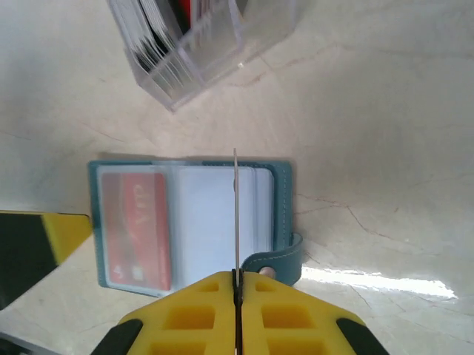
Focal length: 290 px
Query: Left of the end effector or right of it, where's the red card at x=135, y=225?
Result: left
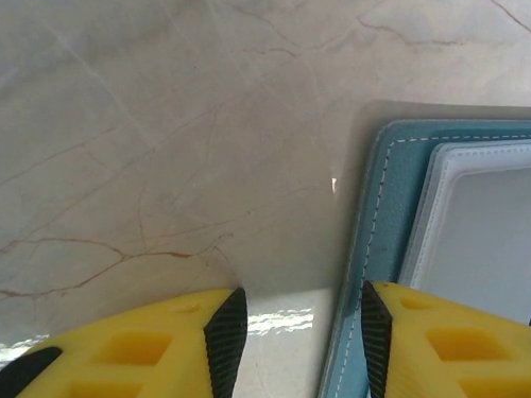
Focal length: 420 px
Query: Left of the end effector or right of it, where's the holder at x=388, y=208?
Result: right
